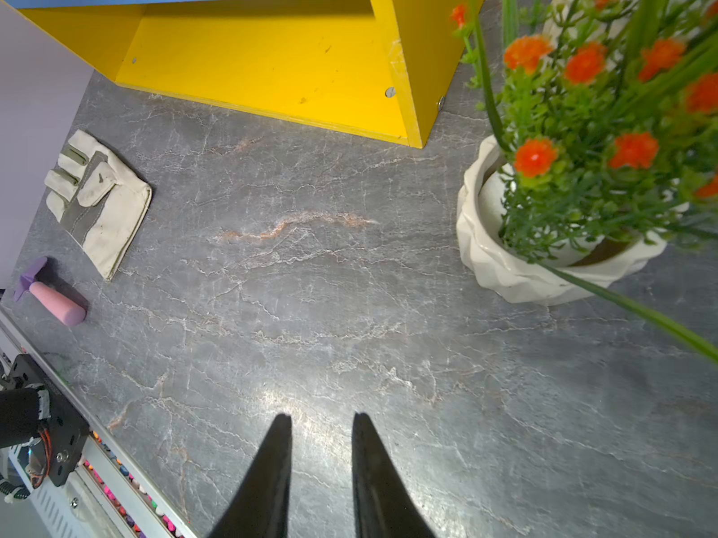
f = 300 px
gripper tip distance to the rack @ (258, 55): 36.9 cm.
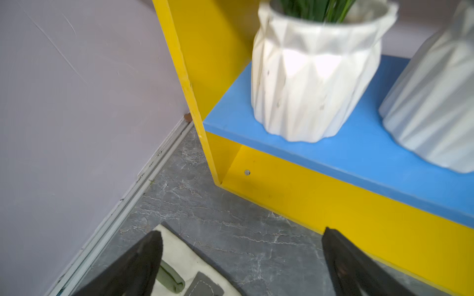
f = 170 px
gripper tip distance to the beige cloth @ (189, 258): 15.9 cm.
